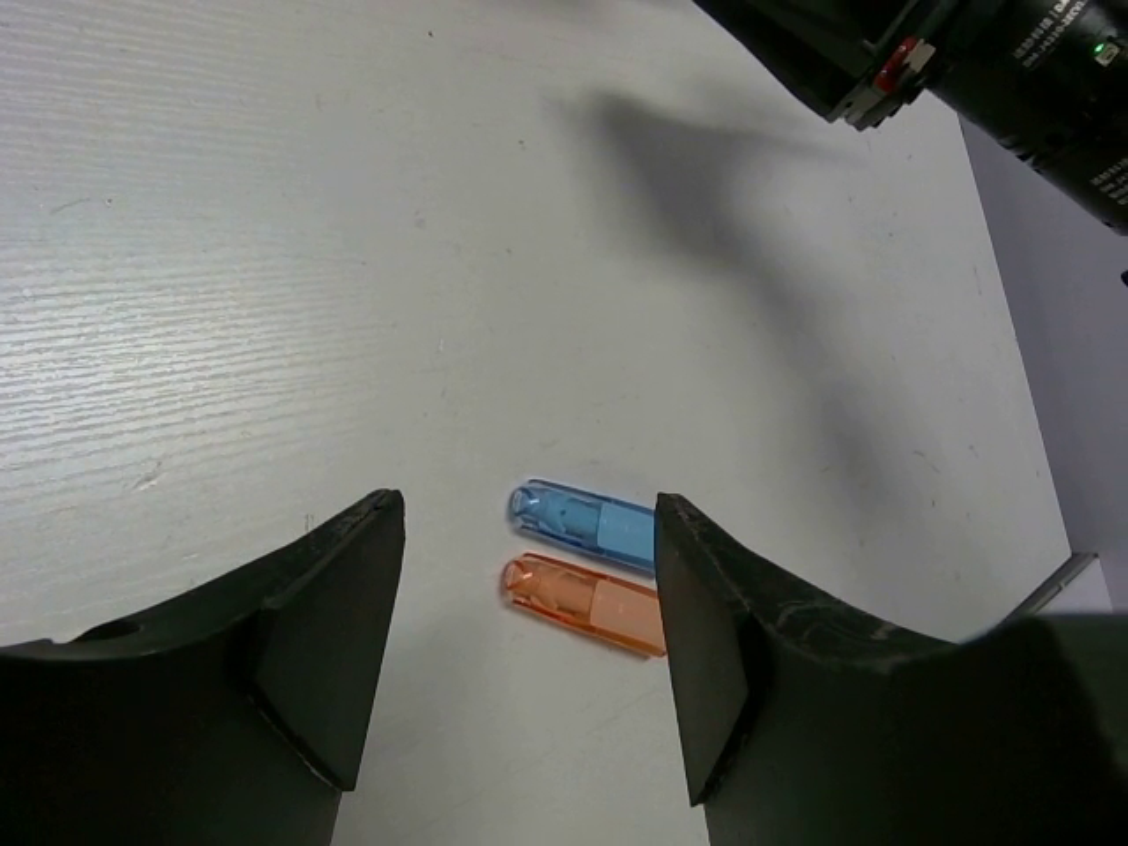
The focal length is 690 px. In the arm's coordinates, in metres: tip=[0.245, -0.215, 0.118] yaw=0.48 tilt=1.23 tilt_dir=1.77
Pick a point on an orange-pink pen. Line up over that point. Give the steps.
Orange-pink pen: at (612, 608)
Where the gripper would land: (337, 541)
Gap right in the image ≈ 0.110 m
Gap up in the image ≈ -0.022 m
Image right, in the arm's axes = (cos(yaw), sin(yaw)) = (cos(0.48), sin(0.48)) = (0.887, 0.462)
Image up, in the arm's axes = (-sin(yaw), cos(yaw)) = (-0.462, 0.887)
Move = gap right × image right + gap up × image up = 0.110 × (0.887, 0.462) + (-0.022) × (-0.462, 0.887) = (0.108, 0.031) m
New position = tip + move = (0.245, -0.215) + (0.108, 0.031) = (0.353, -0.184) m
Length of the move = √(0.108² + 0.031²) = 0.112 m
Lined up before the move (within 0.02 m)? 0.112 ≥ 0.02, so no
